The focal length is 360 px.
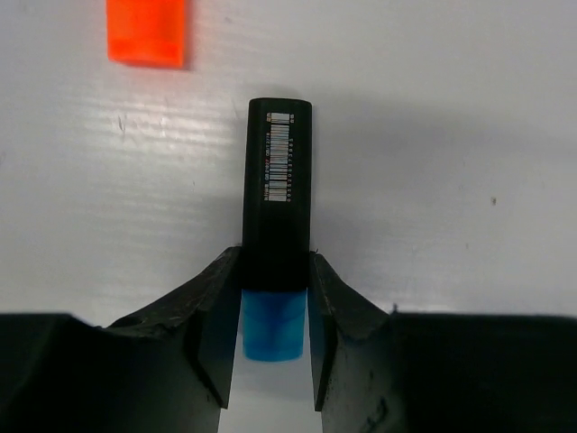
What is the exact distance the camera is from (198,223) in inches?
5.82

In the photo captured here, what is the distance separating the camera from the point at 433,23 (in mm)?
138

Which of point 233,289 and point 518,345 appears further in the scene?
point 233,289

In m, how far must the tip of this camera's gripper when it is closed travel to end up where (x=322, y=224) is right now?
0.025

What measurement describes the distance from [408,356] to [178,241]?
0.425ft

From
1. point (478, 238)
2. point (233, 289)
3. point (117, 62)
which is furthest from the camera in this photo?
point (478, 238)

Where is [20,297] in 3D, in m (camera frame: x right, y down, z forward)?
(-0.114, 0.033, 0.149)

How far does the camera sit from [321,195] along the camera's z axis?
0.149m

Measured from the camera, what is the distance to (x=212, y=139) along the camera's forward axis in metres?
0.142

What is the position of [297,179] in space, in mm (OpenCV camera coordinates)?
(4, -16, 135)

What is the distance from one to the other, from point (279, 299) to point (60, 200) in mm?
107

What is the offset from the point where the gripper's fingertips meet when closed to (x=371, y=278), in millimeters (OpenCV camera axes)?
(43, 9, 8)

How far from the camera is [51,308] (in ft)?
0.495

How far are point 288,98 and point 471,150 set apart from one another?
3.16 inches

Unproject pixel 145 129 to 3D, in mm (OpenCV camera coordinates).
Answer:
(-56, -36, 139)

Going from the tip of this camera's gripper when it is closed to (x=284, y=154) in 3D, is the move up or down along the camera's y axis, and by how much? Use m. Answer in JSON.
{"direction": "up", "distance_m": 0.041}

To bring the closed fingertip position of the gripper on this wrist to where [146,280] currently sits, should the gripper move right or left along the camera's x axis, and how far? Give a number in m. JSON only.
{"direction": "left", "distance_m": 0.055}

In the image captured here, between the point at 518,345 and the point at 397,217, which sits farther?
the point at 397,217

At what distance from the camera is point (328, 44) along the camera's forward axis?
137mm

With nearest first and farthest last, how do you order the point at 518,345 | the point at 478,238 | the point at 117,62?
the point at 518,345 < the point at 117,62 < the point at 478,238

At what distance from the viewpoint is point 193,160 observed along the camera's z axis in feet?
0.468

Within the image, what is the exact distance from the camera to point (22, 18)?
129 mm

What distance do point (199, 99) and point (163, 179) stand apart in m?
0.035

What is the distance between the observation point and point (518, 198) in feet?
0.508

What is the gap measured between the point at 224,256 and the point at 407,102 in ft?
0.313

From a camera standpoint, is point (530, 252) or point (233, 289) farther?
point (530, 252)

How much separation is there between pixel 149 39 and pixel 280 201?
0.073m
